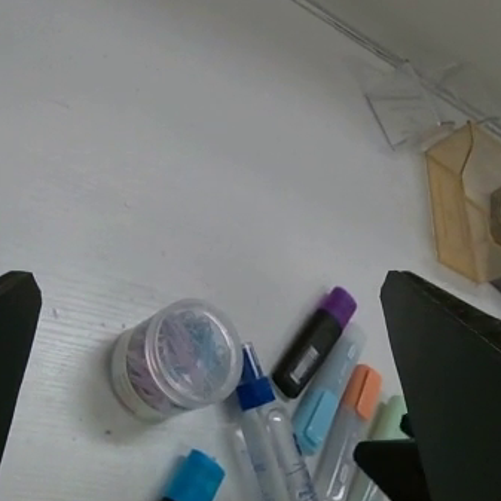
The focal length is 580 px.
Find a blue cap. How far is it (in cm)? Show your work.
Location: (195, 482)
Edges: (175, 474), (214, 493)
Apparent size = √((214 - 175)² + (493 - 474)²) = 43 px
Actual size ≈ 2.4 cm
Depth = focal length × actual size / apparent size = 580 × 2.4 / 43 = 32.4 cm
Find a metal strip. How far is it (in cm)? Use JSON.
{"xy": [357, 36], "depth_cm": 71.1}
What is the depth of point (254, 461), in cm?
36.2
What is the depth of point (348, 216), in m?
0.542
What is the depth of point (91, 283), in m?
0.354
